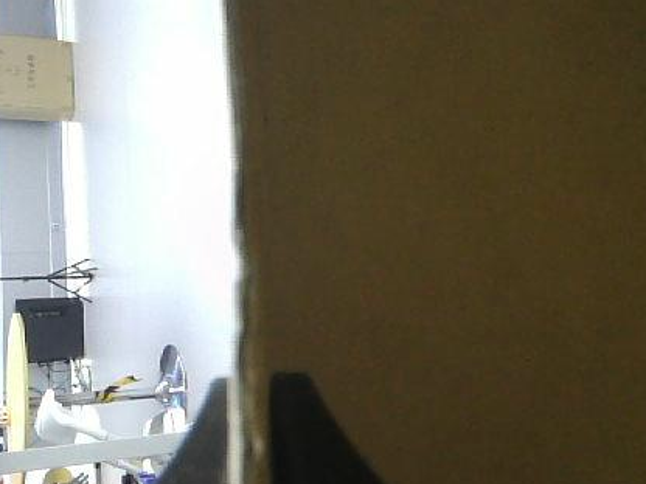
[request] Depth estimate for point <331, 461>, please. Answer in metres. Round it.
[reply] Estimated at 0.1 m.
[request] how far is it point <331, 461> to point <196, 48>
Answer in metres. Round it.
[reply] Straight line: 2.8 m.
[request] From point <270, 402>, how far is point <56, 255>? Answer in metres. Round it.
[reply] My estimate is 4.1 m.
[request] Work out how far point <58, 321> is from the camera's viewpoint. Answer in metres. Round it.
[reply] Roughly 3.7 m.
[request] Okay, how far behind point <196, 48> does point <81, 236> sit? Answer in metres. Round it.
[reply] Point <81, 236> is 1.2 m farther back.
